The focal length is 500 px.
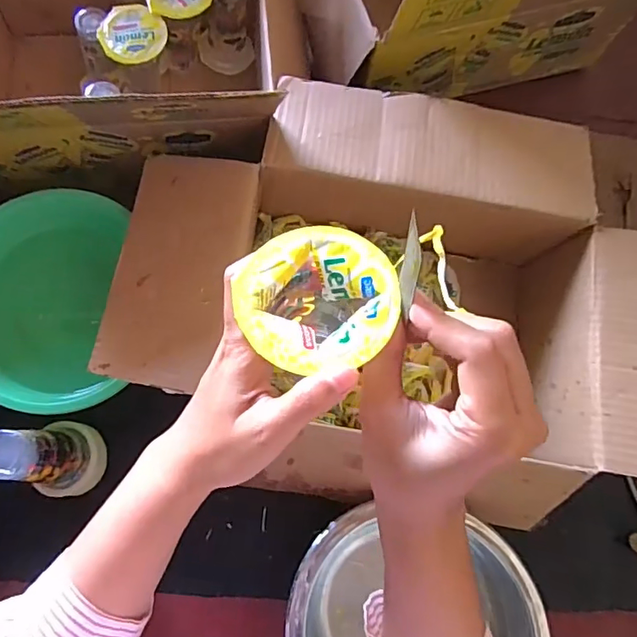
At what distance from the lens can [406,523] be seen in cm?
25.5

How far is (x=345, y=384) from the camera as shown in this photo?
0.22m

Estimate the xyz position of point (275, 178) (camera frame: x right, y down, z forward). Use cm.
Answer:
(-4.8, -14.3, 50.7)

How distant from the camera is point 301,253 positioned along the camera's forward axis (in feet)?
0.80

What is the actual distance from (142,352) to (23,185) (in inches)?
11.57

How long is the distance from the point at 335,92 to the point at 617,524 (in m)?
0.55

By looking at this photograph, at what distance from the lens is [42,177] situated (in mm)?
550

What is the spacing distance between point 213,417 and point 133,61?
45.9cm

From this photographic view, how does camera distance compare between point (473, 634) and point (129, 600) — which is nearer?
point (129, 600)

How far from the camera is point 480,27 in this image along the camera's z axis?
0.58 metres

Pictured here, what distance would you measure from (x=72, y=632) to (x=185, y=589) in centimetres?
27.7

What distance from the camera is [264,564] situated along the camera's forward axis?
52.1 cm

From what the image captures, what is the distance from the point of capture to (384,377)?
0.24 metres

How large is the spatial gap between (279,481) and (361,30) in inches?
19.47

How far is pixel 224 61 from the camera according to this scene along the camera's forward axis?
0.65m

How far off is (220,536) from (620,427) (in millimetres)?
383

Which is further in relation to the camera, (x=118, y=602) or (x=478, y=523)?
(x=478, y=523)

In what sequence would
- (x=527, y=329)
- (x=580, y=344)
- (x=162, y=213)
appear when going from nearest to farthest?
(x=162, y=213) → (x=580, y=344) → (x=527, y=329)

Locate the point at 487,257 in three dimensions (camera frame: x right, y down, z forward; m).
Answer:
(0.191, -0.074, 0.634)

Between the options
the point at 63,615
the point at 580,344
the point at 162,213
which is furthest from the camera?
the point at 580,344

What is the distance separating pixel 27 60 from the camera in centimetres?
62.1

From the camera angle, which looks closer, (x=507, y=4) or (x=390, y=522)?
(x=390, y=522)

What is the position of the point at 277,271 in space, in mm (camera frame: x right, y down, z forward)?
(-22, -23, 239)
